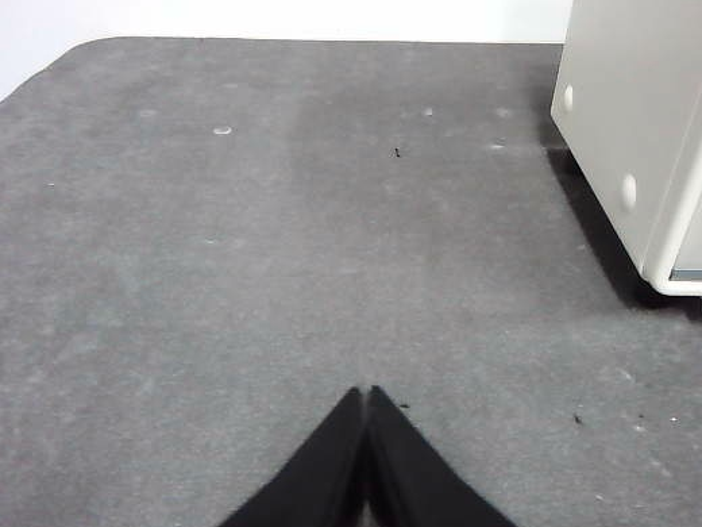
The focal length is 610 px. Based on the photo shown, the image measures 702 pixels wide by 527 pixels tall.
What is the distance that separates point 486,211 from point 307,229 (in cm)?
11.9

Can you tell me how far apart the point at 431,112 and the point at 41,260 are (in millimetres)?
332

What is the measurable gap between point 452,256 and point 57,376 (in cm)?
21.6

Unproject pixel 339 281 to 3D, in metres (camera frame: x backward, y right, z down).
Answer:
(-0.342, -0.006, 0.010)

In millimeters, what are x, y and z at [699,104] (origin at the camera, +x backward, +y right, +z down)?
(-246, 141, -64)

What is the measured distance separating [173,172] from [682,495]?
367mm

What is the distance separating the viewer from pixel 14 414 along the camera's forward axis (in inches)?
10.61

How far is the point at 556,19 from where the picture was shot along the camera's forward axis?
685 mm

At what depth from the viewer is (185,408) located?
0.271m

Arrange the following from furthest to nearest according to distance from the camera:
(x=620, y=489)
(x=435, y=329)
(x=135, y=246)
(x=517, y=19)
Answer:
(x=517, y=19)
(x=135, y=246)
(x=435, y=329)
(x=620, y=489)

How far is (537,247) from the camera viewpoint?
1.206 ft

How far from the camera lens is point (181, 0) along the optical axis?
690 millimetres

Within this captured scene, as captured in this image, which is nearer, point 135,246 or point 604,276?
point 604,276

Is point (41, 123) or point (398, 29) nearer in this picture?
point (41, 123)

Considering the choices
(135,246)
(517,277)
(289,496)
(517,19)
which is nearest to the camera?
(289,496)

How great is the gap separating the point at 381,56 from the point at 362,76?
0.067 m

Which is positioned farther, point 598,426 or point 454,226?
point 454,226

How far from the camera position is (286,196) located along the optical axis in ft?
1.371

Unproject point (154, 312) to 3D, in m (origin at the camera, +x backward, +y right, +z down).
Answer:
(-0.322, -0.102, 0.026)

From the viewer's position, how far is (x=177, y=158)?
0.464 metres

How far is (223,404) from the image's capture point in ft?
0.894

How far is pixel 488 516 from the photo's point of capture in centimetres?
7.4

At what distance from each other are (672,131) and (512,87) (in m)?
0.335
